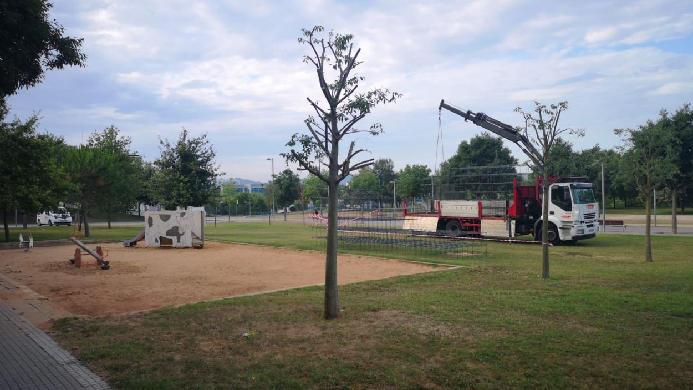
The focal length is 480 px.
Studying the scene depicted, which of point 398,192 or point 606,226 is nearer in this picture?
point 606,226

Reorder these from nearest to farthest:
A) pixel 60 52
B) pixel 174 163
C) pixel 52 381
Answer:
1. pixel 52 381
2. pixel 60 52
3. pixel 174 163

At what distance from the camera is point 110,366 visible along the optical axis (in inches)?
231

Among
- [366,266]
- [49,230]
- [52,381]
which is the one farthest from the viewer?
[49,230]

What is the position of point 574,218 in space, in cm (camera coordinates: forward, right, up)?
(2145, 1012, -104)

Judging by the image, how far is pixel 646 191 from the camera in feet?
49.4

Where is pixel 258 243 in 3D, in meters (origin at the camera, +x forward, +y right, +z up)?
(24.97, -4.58, -2.52)

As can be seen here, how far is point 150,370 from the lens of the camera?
571 centimetres

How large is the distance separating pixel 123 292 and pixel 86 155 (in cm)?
2678

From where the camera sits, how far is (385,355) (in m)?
6.14

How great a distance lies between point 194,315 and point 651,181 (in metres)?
14.0

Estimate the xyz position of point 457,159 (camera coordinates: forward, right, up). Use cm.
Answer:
(5231, 1199, 385)

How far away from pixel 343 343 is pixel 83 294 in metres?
7.85

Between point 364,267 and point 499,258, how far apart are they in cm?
503

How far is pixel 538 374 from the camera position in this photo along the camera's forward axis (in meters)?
5.40

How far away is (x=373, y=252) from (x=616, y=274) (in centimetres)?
922

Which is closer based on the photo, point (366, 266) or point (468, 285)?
point (468, 285)

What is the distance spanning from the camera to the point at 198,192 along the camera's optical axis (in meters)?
31.6

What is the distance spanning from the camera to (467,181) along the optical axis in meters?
26.7

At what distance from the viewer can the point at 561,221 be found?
21844 millimetres

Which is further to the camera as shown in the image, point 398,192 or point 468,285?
point 398,192

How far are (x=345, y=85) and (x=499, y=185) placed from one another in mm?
18165

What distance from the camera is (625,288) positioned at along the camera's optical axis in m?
10.6
